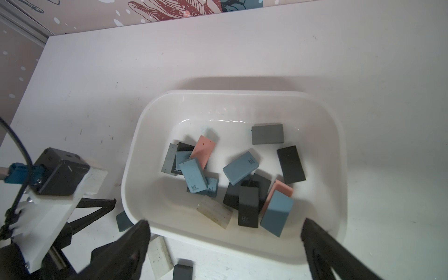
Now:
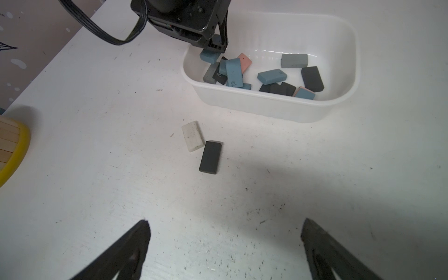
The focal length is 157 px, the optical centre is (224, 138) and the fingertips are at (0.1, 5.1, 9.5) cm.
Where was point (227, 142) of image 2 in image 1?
[199, 261]
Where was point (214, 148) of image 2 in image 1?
[185, 273]
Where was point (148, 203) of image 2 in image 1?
out of view
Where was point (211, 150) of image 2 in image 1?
[181, 275]
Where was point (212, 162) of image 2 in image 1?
out of view
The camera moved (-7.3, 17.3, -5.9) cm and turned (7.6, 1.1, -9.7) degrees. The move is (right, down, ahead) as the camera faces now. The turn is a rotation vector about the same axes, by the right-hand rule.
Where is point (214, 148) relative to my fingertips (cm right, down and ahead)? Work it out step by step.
In image 1: (185, 273)
Lens distortion: small
Without the rotation = (185, 273) rotated by (-7.6, -1.1, 9.7) degrees = (149, 305)
Parallax in y = 305 - 148 = 157 px
Pixels from centre = 305 - 138 = 167 px
Depth = (focal length * move down - pixels from centre * move ahead) / parallax = (157 * 17.3 - 167 * (-5.9)) / 157 = (2716.1 - (-985.3)) / 157 = 3701.4 / 157 = 23.6 cm
Right of the camera = (x - centre x) * depth / focal length = (214 - 224) * 23.6 / 157 = -1.5 cm
Down from the camera = (y - centre y) * depth / focal length = (148 - 138) * 23.6 / 157 = 1.5 cm
From the fingertips = (right, down, depth) - fingertips = (-1.5, 1.5, 23.6) - (0.1, 5.1, 9.5) = (-1.6, -3.6, 14.1) cm
Between the fingers? no
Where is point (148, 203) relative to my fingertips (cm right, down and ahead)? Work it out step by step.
In image 1: out of view, so can't triangulate
Depth by eye: about 23.3 cm
Right of the camera: about -11.3 cm
Down from the camera: about 9.0 cm
From the fingertips = (right, down, depth) - fingertips = (-11.3, 9.0, 23.3) - (0.1, 5.1, 9.5) = (-11.4, 3.9, 13.8) cm
Between the fingers? no
